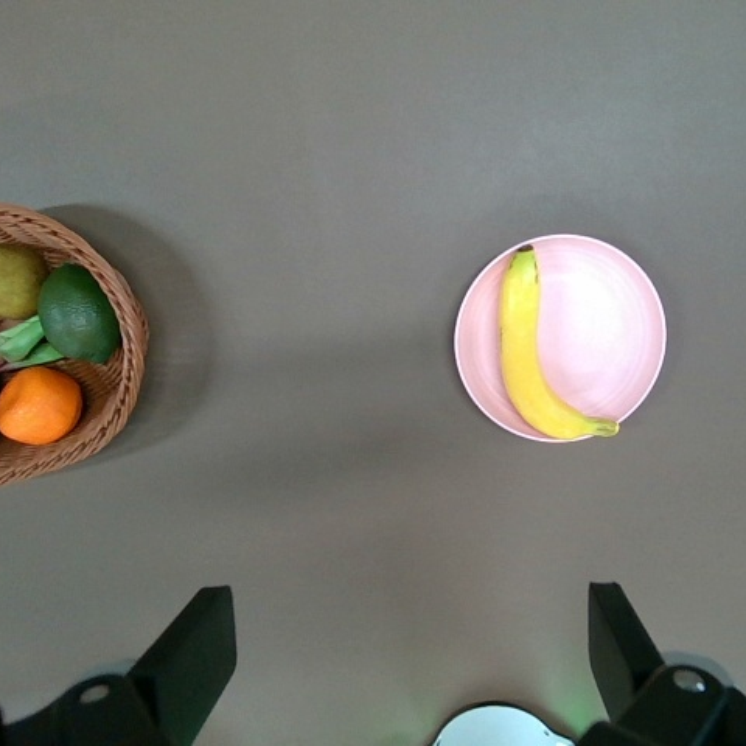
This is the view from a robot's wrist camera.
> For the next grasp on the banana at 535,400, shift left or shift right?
right
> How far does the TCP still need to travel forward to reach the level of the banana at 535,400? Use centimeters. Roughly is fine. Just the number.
41
